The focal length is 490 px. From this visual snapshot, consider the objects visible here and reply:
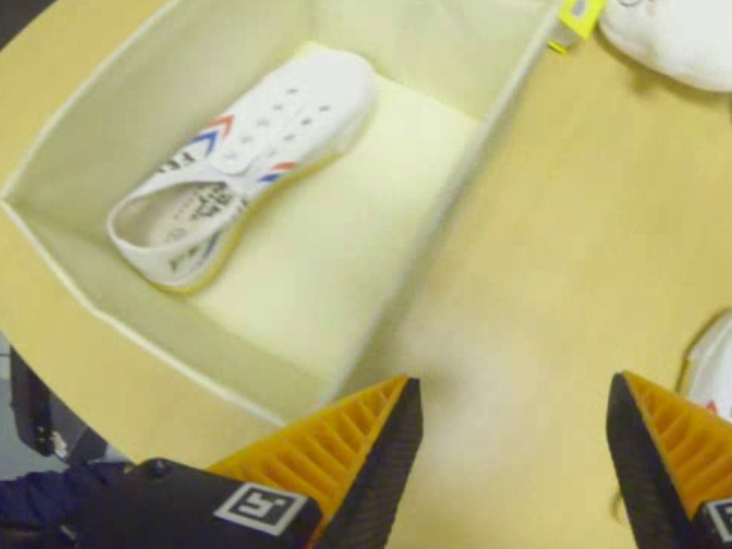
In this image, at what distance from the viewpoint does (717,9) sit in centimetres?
28.2

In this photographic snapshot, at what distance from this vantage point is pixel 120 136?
25.3cm

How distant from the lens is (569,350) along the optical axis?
1.073 feet

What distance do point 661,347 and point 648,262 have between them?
3.26 inches

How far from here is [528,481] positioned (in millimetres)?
292

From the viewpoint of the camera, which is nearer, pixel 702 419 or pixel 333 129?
pixel 702 419

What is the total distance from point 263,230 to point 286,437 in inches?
8.99

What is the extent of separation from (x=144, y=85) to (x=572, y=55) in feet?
1.275

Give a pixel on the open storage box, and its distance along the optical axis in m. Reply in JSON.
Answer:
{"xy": [150, 99], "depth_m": 0.256}

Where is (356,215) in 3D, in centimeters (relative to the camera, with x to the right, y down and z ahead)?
(-0.7, -4.6, 33.9)

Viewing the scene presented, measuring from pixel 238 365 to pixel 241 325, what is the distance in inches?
2.40

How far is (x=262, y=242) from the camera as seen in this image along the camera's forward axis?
0.329 metres

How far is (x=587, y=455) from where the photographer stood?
0.986 ft

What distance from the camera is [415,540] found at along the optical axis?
27.3 cm

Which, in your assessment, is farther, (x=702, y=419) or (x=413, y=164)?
(x=413, y=164)

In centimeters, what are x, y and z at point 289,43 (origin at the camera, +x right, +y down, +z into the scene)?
(-7.1, -19.5, 33.5)

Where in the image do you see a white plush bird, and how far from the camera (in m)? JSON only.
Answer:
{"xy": [690, 27], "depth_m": 0.302}

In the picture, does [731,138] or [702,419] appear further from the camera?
[731,138]

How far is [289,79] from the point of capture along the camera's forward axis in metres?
0.320

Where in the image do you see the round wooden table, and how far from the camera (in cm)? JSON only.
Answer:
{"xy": [604, 263], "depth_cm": 34.9}
